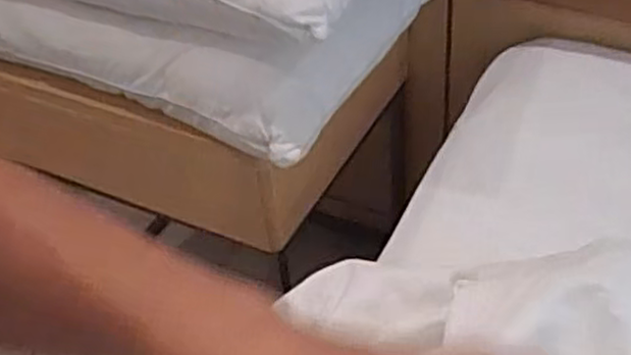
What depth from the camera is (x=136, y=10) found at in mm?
857

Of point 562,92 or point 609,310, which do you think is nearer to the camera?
point 609,310

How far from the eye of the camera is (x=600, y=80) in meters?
0.981

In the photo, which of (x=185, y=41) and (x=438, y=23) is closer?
(x=185, y=41)

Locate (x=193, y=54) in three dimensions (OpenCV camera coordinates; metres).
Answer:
(-0.141, -0.144, 0.859)

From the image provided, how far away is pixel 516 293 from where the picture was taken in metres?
0.547

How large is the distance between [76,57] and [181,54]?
14.3cm

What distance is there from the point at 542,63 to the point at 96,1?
1.966ft

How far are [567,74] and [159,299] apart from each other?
0.819m

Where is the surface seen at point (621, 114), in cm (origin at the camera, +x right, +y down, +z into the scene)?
(40.0, -8.3, 93.5)

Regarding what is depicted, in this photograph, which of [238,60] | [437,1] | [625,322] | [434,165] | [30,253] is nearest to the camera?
[30,253]

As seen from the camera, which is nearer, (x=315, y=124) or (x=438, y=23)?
(x=315, y=124)

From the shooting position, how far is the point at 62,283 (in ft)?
1.041

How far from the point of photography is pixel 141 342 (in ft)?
1.029

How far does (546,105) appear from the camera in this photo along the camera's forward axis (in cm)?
95.1

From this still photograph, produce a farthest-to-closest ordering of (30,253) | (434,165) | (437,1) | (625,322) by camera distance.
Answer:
1. (437,1)
2. (434,165)
3. (625,322)
4. (30,253)

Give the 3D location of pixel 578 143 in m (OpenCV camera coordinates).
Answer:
(0.331, -0.044, 0.907)

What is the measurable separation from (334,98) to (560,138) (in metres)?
0.293

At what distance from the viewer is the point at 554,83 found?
0.979 m

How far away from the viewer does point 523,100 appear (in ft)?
3.187

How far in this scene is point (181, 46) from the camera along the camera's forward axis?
33.95 inches

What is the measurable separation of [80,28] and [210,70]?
194 mm

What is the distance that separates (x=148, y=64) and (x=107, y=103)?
13.4 centimetres
